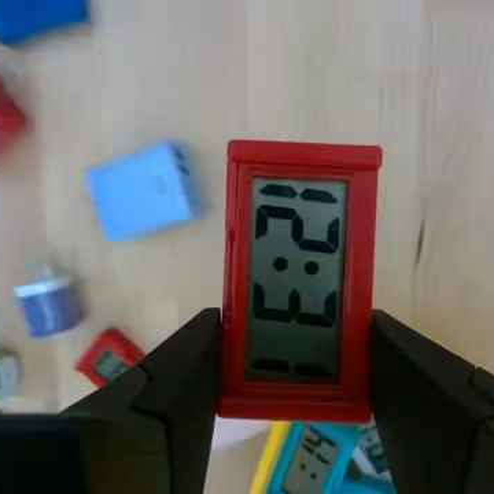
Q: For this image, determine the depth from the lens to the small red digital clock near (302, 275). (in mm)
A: Its depth is about 99 mm.
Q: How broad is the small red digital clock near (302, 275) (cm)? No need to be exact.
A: I'd estimate 3 cm.
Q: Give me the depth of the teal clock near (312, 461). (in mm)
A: About 238 mm from the camera.
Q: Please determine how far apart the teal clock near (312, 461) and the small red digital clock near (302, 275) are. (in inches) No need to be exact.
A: They're about 7 in apart.
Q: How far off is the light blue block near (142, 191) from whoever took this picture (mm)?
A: Around 252 mm.
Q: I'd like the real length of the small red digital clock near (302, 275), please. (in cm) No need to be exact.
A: 6 cm end to end.
